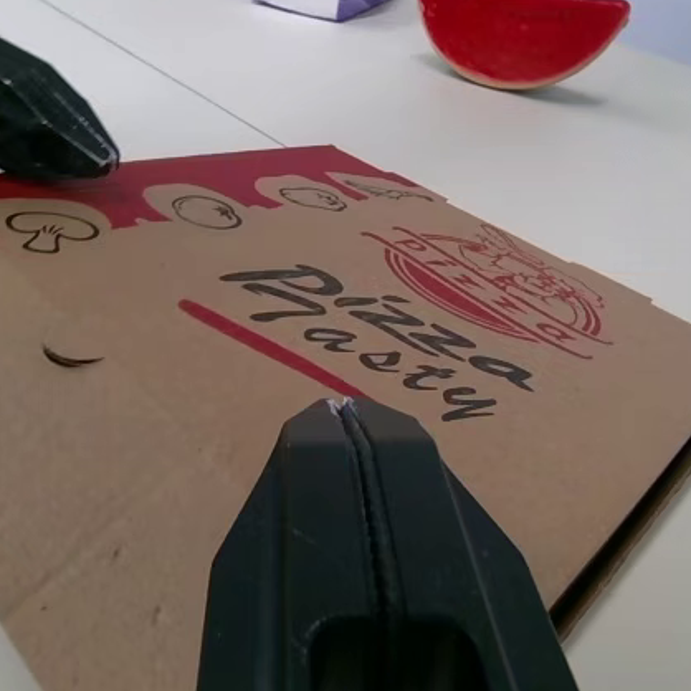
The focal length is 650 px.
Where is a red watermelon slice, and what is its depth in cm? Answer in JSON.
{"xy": [509, 37], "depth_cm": 44.9}
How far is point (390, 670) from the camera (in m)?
0.06
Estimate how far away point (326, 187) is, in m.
0.24
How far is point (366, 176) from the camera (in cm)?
27.2
